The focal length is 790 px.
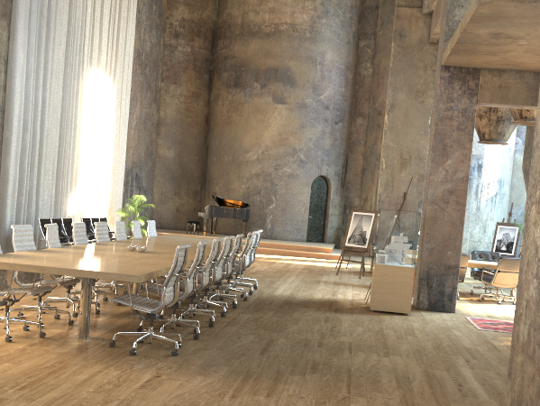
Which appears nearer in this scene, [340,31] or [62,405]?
[62,405]

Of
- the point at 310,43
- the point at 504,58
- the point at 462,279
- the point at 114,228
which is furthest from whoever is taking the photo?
the point at 310,43

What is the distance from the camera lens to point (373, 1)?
28.0 meters

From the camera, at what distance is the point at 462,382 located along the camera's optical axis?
23.3 feet

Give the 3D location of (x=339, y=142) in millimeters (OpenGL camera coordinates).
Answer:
(2369, 2054, -27305)

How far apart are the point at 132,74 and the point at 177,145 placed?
417cm

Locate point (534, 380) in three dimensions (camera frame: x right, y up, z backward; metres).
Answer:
(1.75, -1.18, -5.19)

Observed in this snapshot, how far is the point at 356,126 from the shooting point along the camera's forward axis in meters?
28.0

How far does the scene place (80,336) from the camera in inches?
302

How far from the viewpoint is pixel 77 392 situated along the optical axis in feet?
18.4

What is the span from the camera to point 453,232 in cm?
1254

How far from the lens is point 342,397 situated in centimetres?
614

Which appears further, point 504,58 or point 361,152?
point 361,152

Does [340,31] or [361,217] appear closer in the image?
[361,217]

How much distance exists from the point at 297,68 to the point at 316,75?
69 centimetres

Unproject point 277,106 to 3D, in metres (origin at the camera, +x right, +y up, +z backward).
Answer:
(0.24, 3.16, -26.37)

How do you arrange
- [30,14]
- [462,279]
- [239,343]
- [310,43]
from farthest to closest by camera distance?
[310,43]
[30,14]
[462,279]
[239,343]

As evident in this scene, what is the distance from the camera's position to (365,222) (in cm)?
1799

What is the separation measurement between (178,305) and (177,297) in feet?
2.27

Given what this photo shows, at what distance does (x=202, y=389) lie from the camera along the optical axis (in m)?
6.00

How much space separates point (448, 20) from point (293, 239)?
14.6 meters

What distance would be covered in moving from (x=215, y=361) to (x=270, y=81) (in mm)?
20039

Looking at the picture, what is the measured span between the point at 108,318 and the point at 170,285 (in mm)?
1902
